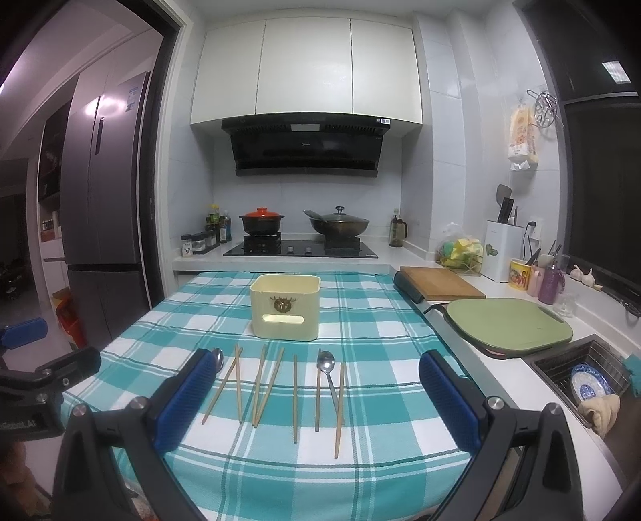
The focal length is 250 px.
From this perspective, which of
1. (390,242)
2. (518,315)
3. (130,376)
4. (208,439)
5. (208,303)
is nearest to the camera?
(208,439)

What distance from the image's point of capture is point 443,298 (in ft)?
2.093

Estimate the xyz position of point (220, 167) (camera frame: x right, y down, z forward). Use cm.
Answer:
(-64.9, -73.7, 145.2)

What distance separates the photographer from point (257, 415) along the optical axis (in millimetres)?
340

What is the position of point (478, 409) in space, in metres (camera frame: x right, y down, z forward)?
(0.057, 0.047, 0.063)

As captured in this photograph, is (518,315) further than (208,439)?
Yes

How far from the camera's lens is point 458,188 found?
101.8 centimetres

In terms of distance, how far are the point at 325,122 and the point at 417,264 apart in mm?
831

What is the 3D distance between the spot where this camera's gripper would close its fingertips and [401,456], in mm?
277

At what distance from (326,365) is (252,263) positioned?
0.700 metres

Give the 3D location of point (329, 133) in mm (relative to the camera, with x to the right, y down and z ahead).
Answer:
(70, -805, 1209)

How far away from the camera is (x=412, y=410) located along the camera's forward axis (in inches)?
13.78

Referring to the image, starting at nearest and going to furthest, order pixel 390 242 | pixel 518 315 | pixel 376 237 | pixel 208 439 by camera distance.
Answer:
1. pixel 208 439
2. pixel 518 315
3. pixel 390 242
4. pixel 376 237

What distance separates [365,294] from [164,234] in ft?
3.008

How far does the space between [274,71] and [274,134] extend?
1.261ft

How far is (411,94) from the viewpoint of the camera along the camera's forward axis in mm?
979

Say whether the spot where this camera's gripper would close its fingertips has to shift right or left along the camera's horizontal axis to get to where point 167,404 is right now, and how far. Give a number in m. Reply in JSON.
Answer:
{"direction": "left", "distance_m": 0.054}

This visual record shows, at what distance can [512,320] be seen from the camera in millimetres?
480

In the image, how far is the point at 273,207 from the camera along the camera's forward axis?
154.2 centimetres

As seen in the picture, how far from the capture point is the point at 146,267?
3.222ft

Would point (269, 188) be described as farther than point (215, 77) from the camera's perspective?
Yes

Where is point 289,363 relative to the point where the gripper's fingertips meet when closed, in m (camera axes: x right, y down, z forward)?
(-0.057, 0.142, 0.356)

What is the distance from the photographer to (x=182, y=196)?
1095mm

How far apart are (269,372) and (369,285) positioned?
1.952 ft

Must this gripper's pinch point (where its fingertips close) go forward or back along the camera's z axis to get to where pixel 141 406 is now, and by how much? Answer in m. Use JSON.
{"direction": "back", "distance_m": 0.068}

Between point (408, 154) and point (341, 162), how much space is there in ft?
1.385

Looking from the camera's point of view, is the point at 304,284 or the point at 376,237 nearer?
the point at 304,284
